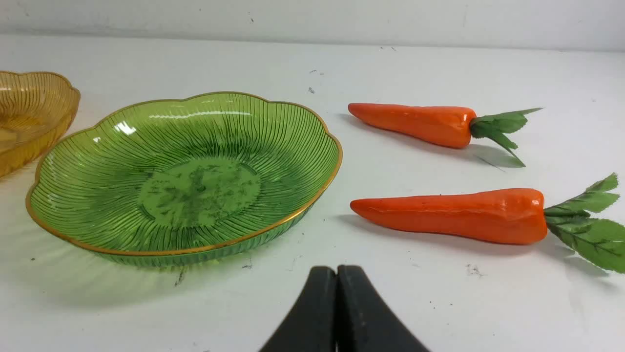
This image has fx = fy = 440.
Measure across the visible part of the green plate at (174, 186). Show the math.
Physical size ~ 23.8 cm
Opposite edges: (26, 201), (341, 159)
Size in pixels = sqrt((341 - 26)**2 + (201 - 159)**2) = 318 px
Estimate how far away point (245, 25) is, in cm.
75.5
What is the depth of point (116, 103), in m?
0.56
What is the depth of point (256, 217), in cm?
37.0
